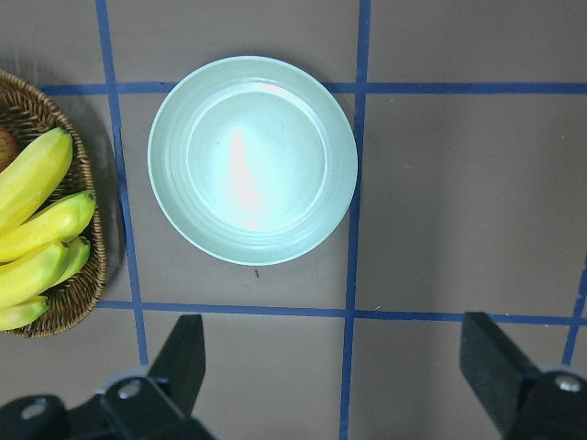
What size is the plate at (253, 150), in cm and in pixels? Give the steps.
Actual size ~ 19.5 cm
Edge pixels: (252, 56), (252, 265)
Size in the image = 265 - 56 = 209 px
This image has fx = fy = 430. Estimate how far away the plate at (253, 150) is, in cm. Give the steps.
Distance from the camera = focal length * actual size / size in the image = 430 * 19.5 / 209 = 40.1 cm
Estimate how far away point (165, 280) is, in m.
0.47
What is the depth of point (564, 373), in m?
0.10
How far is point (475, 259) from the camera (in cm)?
43.9
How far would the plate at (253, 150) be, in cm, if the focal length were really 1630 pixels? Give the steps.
Distance from the camera = focal length * actual size / size in the image = 1630 * 19.5 / 209 = 152.1 cm
